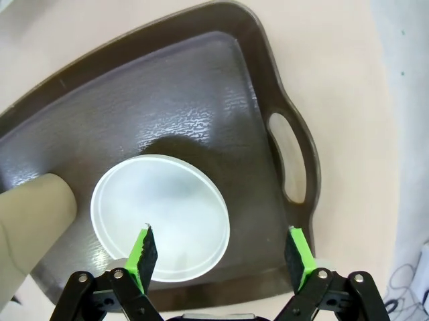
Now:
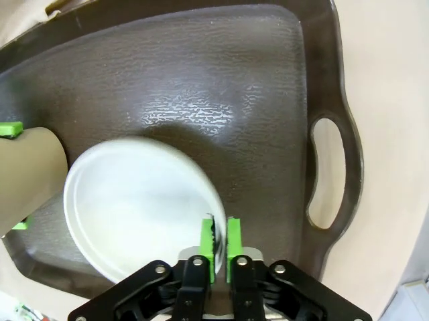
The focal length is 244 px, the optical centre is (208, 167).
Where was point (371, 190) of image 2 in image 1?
[336, 159]
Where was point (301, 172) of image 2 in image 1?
[269, 160]
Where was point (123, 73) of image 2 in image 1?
[110, 116]
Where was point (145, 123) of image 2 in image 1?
[137, 151]
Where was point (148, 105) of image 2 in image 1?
[135, 137]
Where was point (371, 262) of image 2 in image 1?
[359, 222]
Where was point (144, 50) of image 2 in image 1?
[121, 94]
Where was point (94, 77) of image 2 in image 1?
[87, 124]
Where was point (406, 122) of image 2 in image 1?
[350, 93]
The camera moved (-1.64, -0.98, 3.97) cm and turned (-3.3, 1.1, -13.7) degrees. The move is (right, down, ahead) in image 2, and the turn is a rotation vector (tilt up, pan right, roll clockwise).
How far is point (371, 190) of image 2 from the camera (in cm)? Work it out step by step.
Same point in image 1: (336, 159)
Lens distortion: too large to triangulate
Depth ~ 16.0 cm
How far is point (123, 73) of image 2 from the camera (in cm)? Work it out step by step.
Same point in image 1: (110, 116)
Lens distortion: too large to triangulate
Depth ~ 16.9 cm
